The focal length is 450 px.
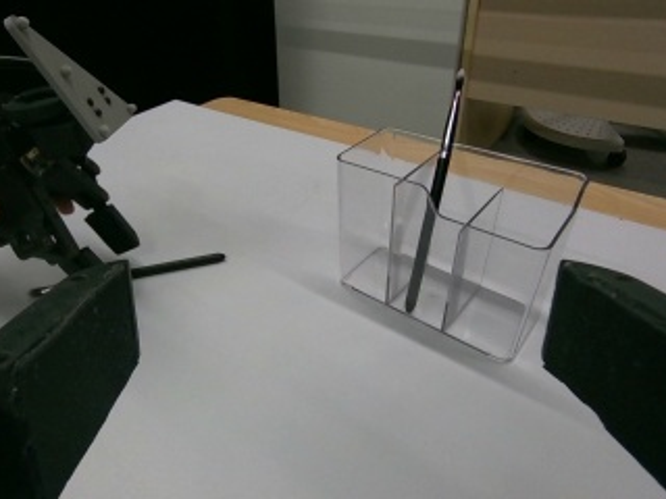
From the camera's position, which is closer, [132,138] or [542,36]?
[132,138]

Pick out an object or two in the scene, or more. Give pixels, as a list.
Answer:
- clear plastic holder (463,233)

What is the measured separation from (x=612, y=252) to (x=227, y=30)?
1.459 m

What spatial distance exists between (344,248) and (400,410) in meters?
0.113

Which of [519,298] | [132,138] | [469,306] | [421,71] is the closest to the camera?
[519,298]

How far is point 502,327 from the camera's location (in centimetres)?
26.1

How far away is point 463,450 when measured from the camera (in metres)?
0.231

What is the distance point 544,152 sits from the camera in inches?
72.74

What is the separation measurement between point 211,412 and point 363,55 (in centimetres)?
155.2

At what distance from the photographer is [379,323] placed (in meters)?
0.303

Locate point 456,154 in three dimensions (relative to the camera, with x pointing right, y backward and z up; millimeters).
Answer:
(76, -286, 59)

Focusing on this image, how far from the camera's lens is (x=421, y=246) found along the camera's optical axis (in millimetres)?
267

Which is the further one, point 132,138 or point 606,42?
point 606,42

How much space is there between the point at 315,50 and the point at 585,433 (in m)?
1.676

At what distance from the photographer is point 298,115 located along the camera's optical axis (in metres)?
0.668

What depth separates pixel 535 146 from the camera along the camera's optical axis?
74.43 inches

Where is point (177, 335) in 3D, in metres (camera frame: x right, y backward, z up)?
(-0.104, -0.295, -0.058)

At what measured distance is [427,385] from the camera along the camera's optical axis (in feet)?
0.861
